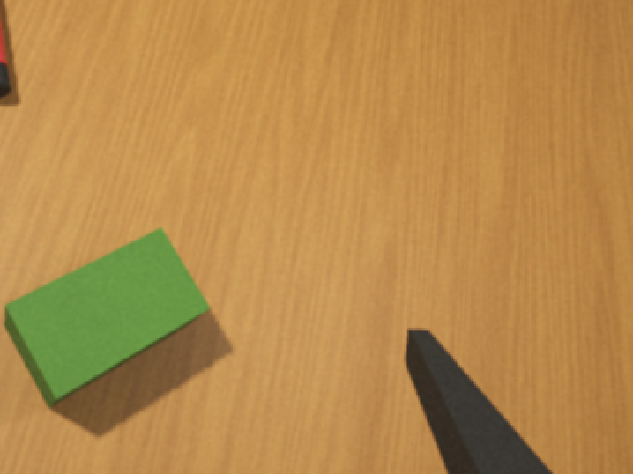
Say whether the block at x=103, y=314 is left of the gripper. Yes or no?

Yes.

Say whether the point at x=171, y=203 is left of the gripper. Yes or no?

Yes.

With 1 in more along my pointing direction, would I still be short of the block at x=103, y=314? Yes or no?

Yes.

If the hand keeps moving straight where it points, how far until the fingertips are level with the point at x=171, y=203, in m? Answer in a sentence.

Moving straight along its axis, the tool tip reaches the level of the point at x=171, y=203 after 0.154 m.

